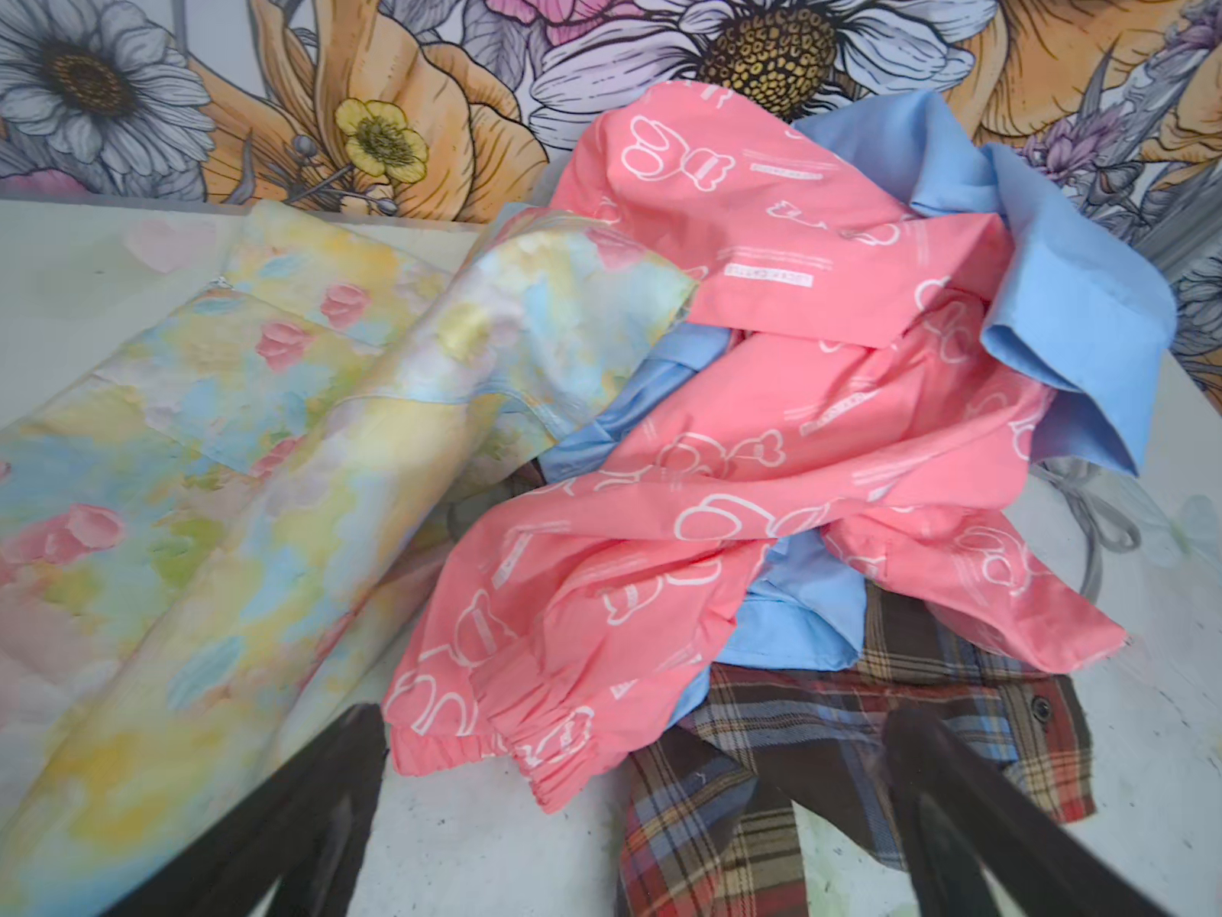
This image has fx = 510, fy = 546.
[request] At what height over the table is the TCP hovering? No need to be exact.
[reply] 186 mm
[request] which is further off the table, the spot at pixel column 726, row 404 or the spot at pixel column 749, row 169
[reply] The spot at pixel column 749, row 169
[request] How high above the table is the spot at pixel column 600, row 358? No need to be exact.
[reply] 118 mm
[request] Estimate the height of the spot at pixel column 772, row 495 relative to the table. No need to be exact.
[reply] 124 mm
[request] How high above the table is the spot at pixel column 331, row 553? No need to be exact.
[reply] 98 mm
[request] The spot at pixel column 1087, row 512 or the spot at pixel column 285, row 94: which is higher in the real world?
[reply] The spot at pixel column 285, row 94
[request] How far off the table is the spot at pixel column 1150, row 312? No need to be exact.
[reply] 174 mm
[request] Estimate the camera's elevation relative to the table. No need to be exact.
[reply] 290 mm
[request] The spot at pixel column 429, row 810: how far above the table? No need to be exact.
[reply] 0 mm
